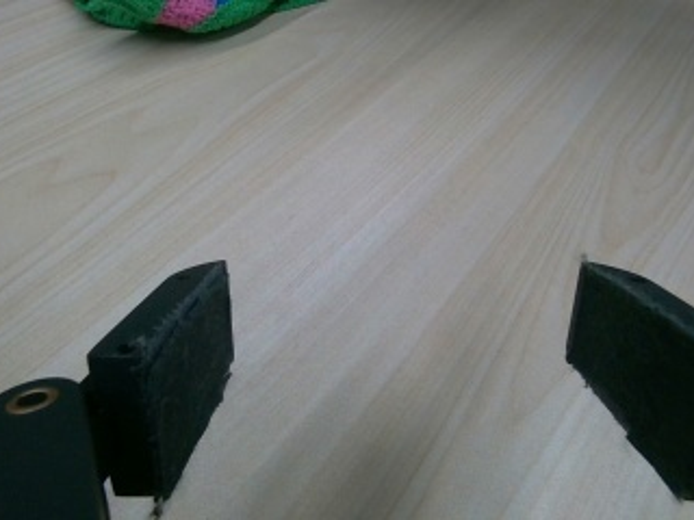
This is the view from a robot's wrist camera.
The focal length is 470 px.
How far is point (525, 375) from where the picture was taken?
The camera is 5.8 in from point (525, 375).
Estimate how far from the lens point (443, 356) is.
5.9 in, roughly.
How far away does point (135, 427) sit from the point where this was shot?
I'd say 2.6 in.
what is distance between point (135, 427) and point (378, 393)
Roughly 3.5 in.
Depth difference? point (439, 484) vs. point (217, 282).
1.6 in, approximately.
